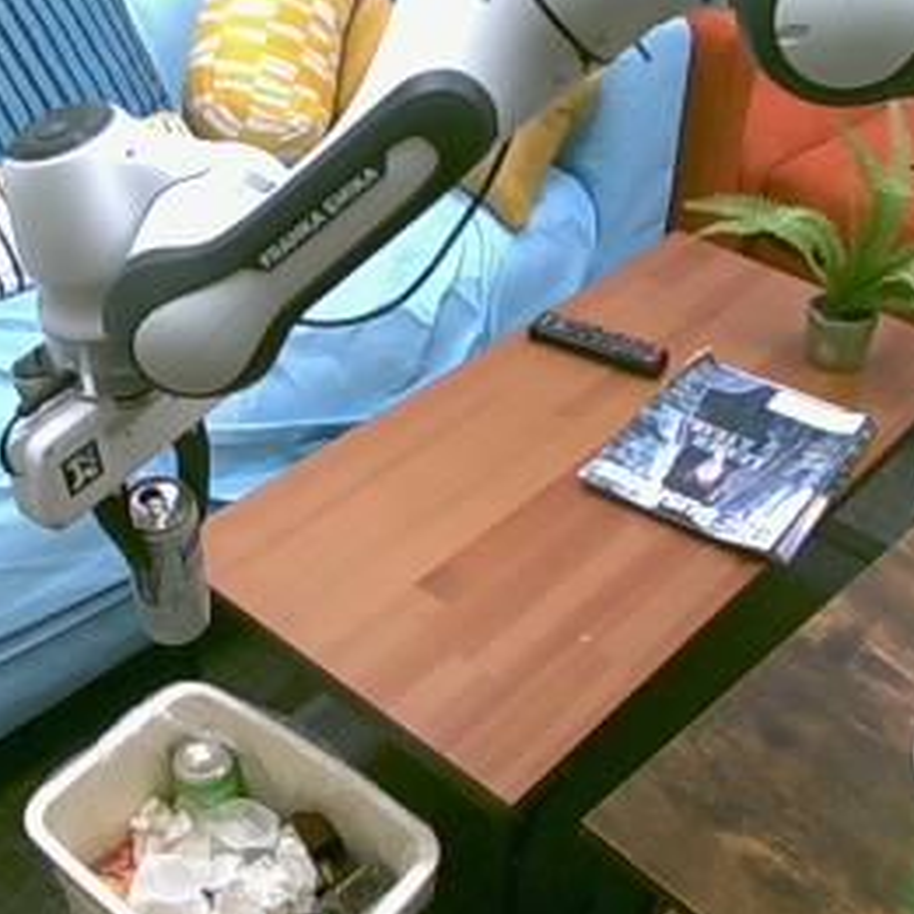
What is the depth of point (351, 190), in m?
0.728
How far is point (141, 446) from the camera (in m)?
0.957
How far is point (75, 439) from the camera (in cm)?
90.2
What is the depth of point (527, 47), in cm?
71.9
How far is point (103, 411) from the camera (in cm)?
91.4
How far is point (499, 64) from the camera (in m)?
0.720
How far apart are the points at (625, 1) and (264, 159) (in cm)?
25.5
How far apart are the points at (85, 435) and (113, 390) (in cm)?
3.9
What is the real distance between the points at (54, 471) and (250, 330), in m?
0.211
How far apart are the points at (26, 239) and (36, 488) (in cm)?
16.5
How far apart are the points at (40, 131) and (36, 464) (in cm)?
21.1
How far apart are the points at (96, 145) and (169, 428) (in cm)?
23.9
